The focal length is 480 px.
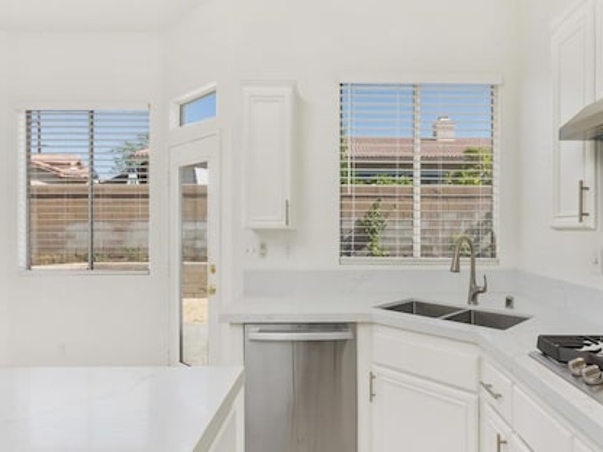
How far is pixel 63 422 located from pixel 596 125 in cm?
161

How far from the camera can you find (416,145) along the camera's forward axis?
313 cm

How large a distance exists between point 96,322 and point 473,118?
11.2ft

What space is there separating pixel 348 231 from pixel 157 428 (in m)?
2.25

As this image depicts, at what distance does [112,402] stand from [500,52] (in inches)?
117

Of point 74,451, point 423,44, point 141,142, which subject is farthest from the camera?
point 141,142

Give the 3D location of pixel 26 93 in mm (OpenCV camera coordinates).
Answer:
(-2268, -1111, 4177)

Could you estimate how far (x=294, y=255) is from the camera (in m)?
3.16

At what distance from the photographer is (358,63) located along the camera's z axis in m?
3.11

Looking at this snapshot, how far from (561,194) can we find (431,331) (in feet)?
2.72

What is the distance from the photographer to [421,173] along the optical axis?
3139mm

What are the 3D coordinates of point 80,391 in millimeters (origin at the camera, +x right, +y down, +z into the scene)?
(-538, 405, 1257)

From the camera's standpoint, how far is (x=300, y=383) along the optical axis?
2.54m

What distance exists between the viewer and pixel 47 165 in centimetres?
427

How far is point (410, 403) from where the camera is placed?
91.1 inches

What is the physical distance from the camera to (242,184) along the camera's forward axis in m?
2.98

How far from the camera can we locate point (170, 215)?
155 inches

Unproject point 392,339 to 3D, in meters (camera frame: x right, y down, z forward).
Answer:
(0.46, 0.57, 2.41)

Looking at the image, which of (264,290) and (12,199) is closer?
(264,290)

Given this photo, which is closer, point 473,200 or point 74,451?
point 74,451

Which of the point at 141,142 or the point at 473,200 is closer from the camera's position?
the point at 473,200

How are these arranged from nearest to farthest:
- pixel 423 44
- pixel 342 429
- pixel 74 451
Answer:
1. pixel 74 451
2. pixel 342 429
3. pixel 423 44

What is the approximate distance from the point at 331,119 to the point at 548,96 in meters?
1.32
